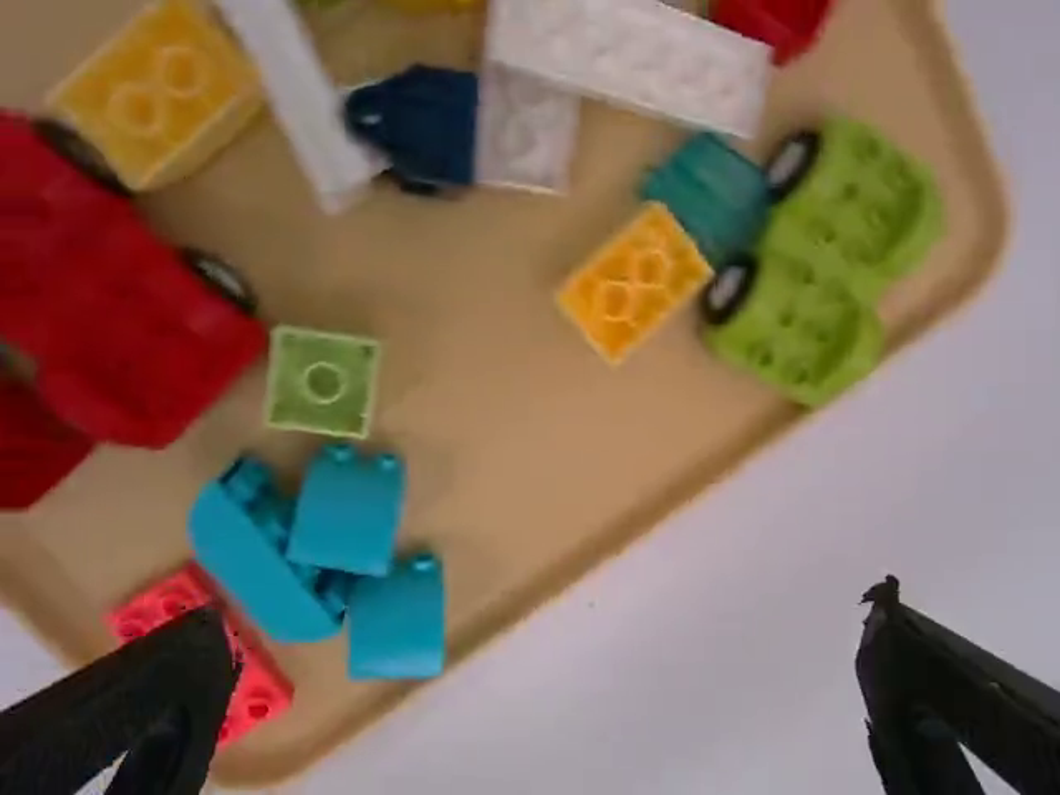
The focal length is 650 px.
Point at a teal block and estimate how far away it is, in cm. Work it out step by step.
Location: (704, 197)
Edges: (672, 155), (755, 236)
Size in the image = sqrt((755 - 672)**2 + (236 - 155)**2) = 116 px
Real size ~ 4.1 cm
Distance = focal length * real size / size in the image = 650 * 4.1 / 116 = 23.0 cm
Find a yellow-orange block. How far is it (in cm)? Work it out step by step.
Location: (633, 282)
Edges: (581, 333), (687, 235)
Size in the image = sqrt((687 - 581)**2 + (333 - 235)**2) = 144 px
Real size ~ 4.9 cm
Distance = focal length * real size / size in the image = 650 * 4.9 / 144 = 22.1 cm
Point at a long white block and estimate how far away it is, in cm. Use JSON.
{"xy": [633, 57], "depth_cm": 20.4}
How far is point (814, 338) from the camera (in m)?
0.235
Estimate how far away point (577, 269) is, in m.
0.235
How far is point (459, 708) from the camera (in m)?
0.263
